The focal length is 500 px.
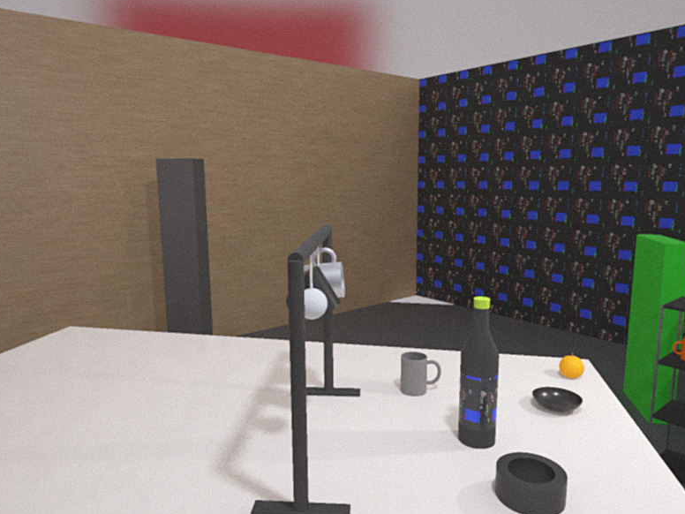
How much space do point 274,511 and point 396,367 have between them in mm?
692

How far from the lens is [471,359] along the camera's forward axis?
0.984 meters

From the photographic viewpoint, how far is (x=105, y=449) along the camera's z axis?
1.010 meters

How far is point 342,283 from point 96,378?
2.478 ft

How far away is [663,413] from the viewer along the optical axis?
2412 mm

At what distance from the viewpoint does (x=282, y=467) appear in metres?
0.945

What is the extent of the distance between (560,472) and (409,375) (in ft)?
1.484

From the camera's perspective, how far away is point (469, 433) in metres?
1.008

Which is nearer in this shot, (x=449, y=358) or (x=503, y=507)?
(x=503, y=507)

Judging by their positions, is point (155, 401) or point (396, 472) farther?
point (155, 401)

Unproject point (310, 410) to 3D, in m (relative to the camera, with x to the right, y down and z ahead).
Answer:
(-0.076, 0.362, 1.178)

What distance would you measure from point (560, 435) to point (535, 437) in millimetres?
55

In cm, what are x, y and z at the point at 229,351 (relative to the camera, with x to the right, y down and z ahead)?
(-35.8, 30.0, 157.6)

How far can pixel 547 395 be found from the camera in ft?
4.021

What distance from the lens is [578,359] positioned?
134.0cm

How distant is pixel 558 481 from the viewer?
81.8 centimetres

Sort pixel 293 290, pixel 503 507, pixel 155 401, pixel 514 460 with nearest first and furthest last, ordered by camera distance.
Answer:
pixel 293 290 → pixel 503 507 → pixel 514 460 → pixel 155 401

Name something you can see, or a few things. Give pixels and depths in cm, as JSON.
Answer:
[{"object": "mug", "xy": [416, 374], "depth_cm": 123.8}, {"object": "bottle", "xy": [478, 382], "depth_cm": 98.4}, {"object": "ball", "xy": [314, 303], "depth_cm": 90.6}]
